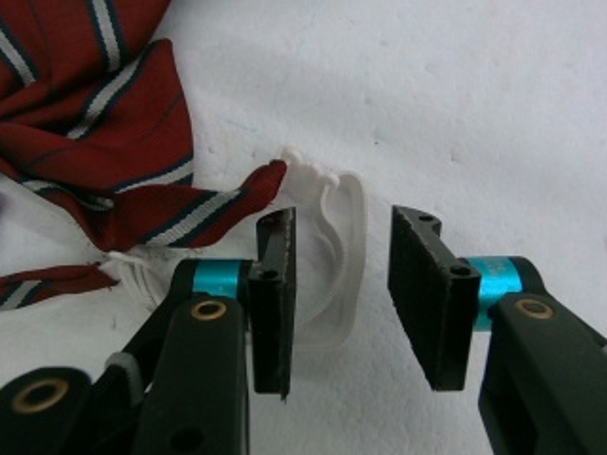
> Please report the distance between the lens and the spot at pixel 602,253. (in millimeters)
Roughly 120 mm.
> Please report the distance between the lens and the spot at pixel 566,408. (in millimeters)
Roughly 48 mm.
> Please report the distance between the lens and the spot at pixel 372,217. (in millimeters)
Roughly 121 mm.
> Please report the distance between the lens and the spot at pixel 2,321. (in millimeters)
Roughly 116 mm.
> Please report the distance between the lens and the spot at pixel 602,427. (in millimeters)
Roughly 45 mm.
